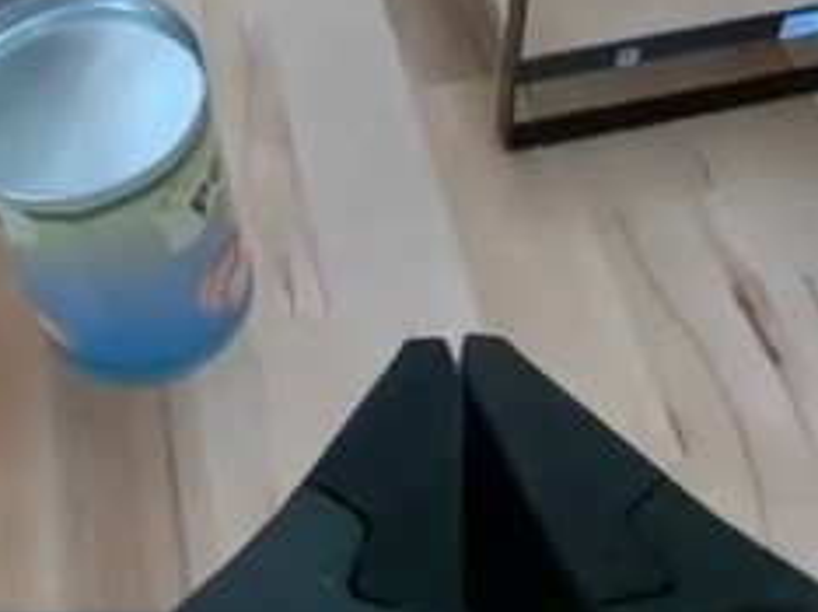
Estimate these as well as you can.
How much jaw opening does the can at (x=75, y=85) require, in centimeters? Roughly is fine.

Approximately 6 centimeters.

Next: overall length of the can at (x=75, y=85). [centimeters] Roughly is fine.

I'd put the can at (x=75, y=85) at 11 centimeters.

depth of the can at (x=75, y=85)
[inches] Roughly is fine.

The can at (x=75, y=85) sits about 11 inches away.

